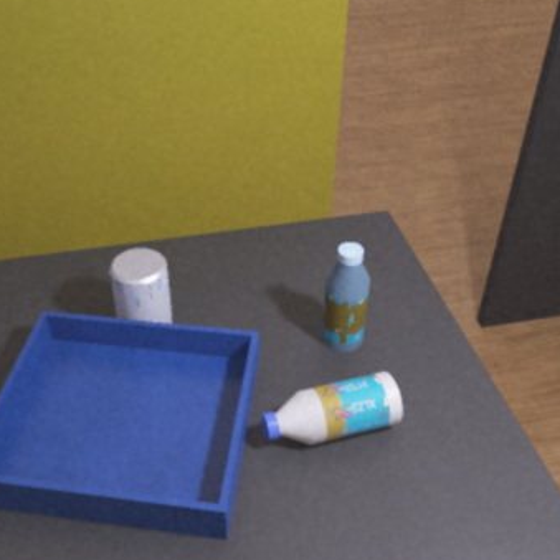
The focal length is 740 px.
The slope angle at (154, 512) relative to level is 90 deg.
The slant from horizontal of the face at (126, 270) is 2 deg.
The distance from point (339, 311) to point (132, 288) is 26.4 cm.
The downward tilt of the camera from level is 40 deg.
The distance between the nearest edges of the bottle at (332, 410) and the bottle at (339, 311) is 8.1 cm.
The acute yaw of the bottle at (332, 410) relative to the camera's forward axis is 71 deg.
